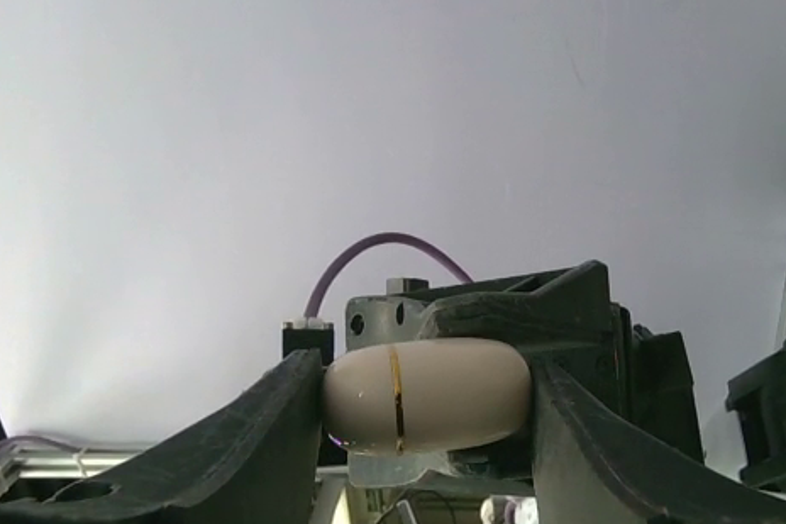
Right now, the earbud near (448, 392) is 2.4 cm from the gripper tips.
